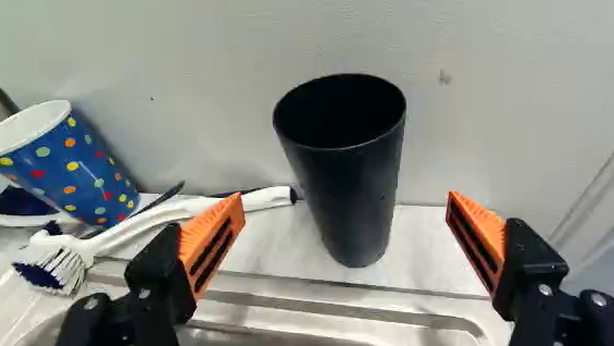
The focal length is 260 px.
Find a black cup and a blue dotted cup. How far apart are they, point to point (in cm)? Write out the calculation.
Black cup: at (347, 180), depth: about 15.9 cm
Blue dotted cup: at (82, 172), depth: about 27.1 cm
Difference across the image: about 28.2 cm
Depth difference = 27.1 - 15.9 = 11.2 cm
Total distance = sqrt(difference across the image^2 + depth difference^2) = sqrt(28.2^2 + 11.2^2) = 30.3 cm
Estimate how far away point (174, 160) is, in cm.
31.7
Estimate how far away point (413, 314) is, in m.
0.223
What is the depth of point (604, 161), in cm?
23.2
